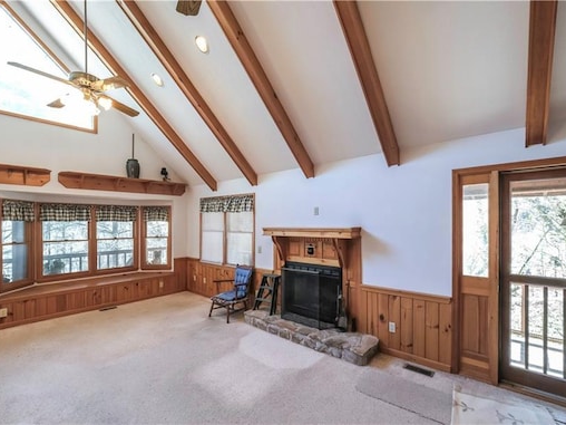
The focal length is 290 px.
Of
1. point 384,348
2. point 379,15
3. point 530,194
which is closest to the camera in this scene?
point 379,15

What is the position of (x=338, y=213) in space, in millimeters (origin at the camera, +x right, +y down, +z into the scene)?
(786, 18, 4161)

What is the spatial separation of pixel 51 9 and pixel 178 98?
202 cm

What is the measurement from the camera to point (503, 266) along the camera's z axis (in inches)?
121

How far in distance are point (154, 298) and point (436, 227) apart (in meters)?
5.45

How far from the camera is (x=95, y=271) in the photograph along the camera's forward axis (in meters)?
5.83

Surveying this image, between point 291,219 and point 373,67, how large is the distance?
257 cm

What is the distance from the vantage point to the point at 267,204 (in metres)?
5.14

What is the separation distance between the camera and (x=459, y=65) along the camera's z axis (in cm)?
263

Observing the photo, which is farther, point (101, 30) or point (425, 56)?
point (101, 30)

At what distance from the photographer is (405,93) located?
303cm

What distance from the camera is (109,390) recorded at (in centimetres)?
270

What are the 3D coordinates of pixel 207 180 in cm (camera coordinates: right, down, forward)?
(-158, -67, 593)

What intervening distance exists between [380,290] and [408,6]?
9.87 feet

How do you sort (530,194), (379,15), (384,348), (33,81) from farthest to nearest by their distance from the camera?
(33,81) → (384,348) → (530,194) → (379,15)

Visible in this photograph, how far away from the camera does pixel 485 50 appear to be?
2.48 meters

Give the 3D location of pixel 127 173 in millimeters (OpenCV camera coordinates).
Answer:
(-3157, -787, 5684)

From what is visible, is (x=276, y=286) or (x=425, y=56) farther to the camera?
(x=276, y=286)

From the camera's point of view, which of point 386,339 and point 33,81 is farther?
point 33,81

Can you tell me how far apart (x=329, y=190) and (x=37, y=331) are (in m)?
4.79

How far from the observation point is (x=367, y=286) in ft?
12.6

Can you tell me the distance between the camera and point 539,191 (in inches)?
115

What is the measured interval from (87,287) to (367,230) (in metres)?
4.97
